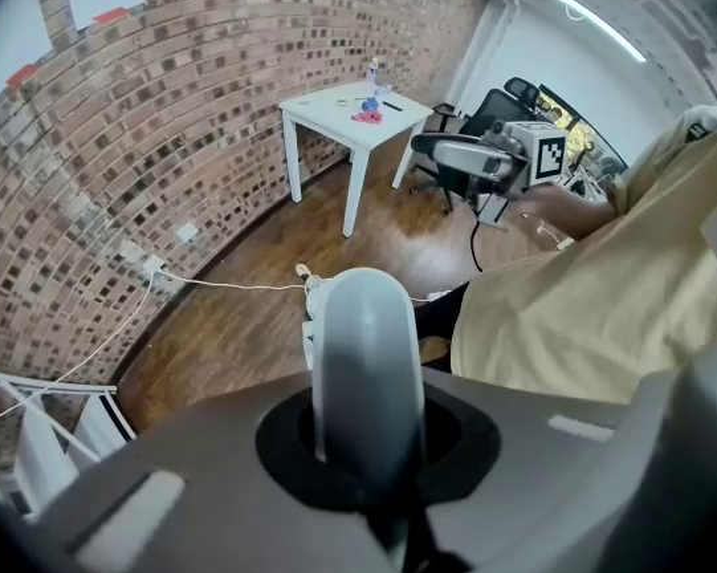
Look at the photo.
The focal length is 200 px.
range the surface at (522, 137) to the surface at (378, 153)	2.05 meters
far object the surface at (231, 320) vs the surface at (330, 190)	the surface at (330, 190)
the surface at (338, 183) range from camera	1.57 meters
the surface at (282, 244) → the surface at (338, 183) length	0.74 meters
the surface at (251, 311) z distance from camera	1.13 meters
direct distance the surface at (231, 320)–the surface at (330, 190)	1.21 meters
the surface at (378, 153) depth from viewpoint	1.81 meters
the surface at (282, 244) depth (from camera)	1.31 meters
